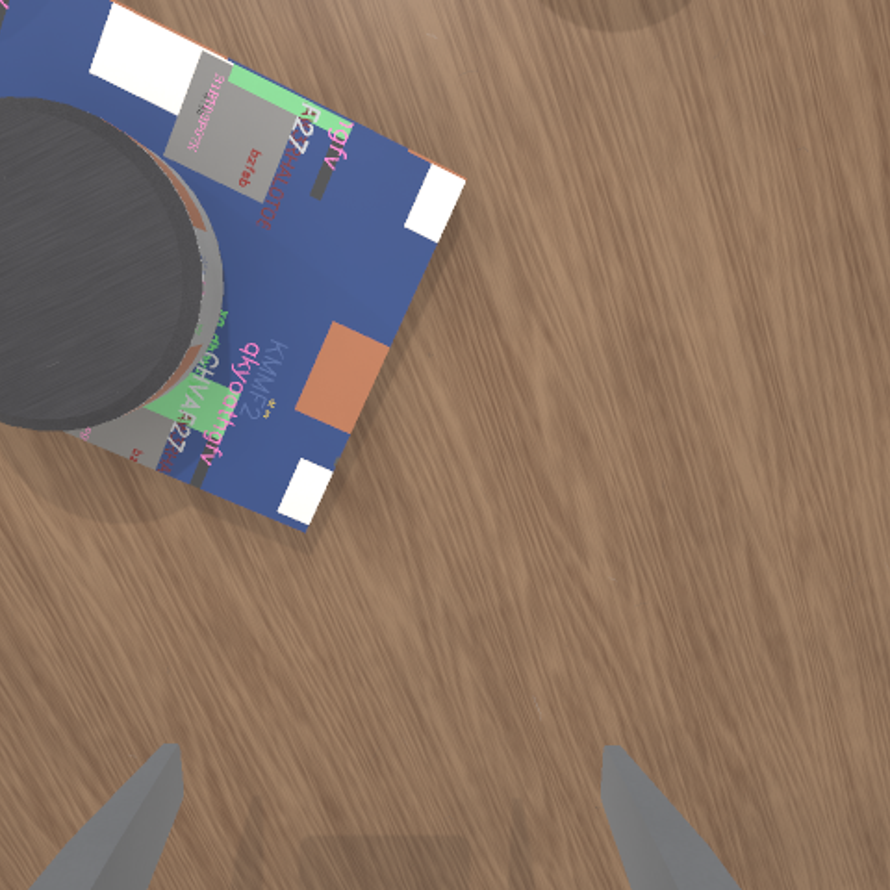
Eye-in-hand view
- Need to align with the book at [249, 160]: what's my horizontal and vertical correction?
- 0.044 metres to the left / 0.145 metres up
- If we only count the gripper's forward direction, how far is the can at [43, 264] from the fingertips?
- 0.043 metres
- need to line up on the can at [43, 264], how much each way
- 0.090 metres to the left / 0.113 metres up
